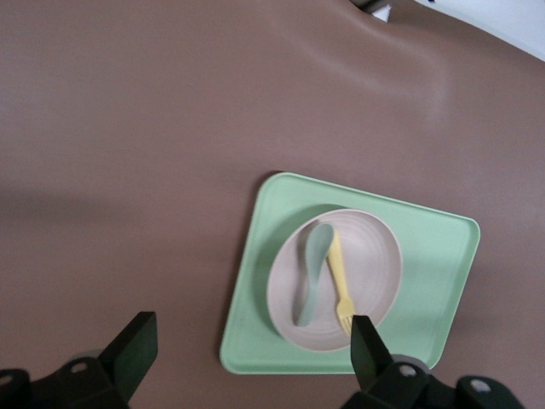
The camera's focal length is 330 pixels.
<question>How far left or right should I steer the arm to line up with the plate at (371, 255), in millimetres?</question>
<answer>right: 141mm</answer>
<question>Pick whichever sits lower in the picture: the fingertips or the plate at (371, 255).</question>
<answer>the fingertips</answer>
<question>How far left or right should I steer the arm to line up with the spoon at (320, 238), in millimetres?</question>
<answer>right: 65mm</answer>
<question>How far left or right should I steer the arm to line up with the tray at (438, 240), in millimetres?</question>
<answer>right: 257mm</answer>
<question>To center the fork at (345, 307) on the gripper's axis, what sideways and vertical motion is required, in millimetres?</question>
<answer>right: 105mm / down: 96mm</answer>
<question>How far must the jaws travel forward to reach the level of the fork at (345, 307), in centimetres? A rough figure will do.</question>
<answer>27cm</answer>
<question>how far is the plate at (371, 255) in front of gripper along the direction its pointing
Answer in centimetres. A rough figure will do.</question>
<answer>28cm</answer>
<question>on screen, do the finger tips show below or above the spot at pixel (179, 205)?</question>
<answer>below</answer>
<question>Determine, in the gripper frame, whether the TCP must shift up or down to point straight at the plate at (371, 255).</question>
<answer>down</answer>
